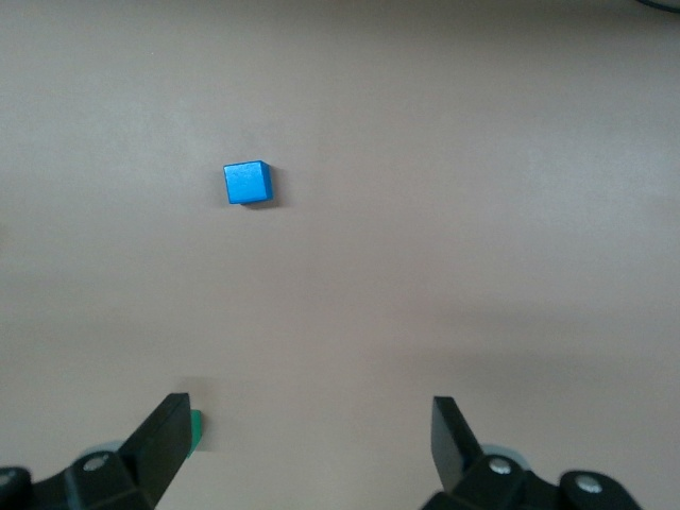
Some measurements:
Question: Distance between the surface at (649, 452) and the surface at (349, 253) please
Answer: Around 54.2 cm.

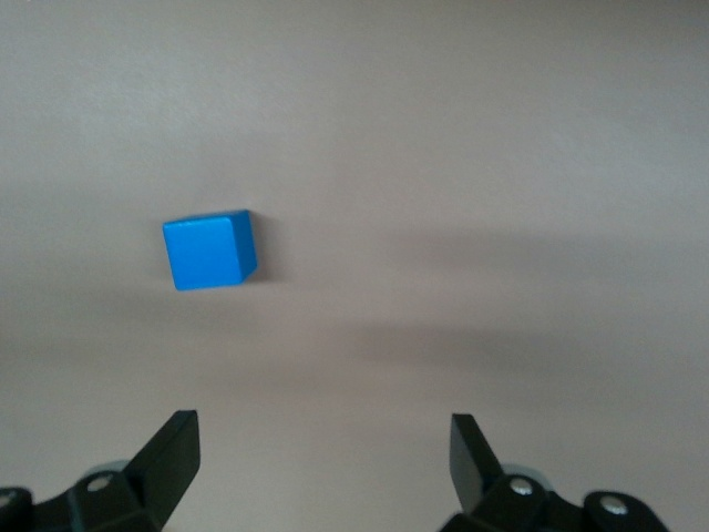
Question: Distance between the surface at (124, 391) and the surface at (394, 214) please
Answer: Around 28.0 cm.

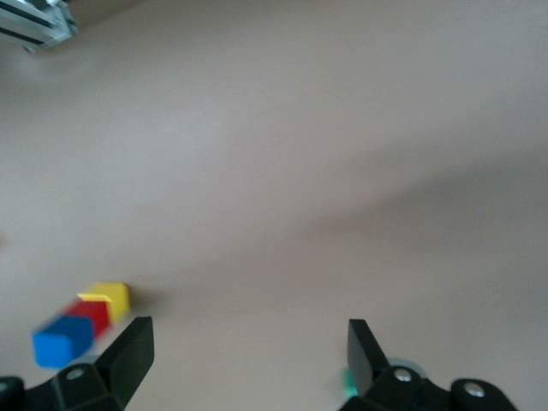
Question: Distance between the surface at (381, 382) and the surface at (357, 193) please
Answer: Around 39.8 cm.

